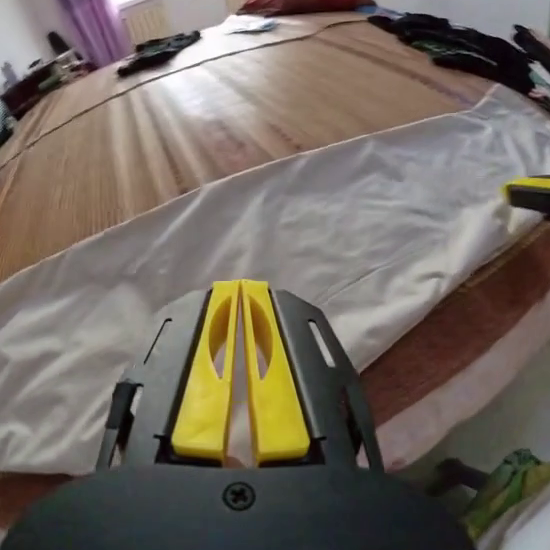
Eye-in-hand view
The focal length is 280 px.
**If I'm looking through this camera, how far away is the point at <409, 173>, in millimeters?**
522 mm

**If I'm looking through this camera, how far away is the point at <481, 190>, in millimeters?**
487 mm

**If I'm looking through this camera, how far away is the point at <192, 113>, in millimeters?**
822 mm

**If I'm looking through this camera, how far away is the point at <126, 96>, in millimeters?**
1056 mm

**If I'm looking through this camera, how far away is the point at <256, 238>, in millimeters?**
449 mm

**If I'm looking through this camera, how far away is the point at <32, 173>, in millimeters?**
814 mm

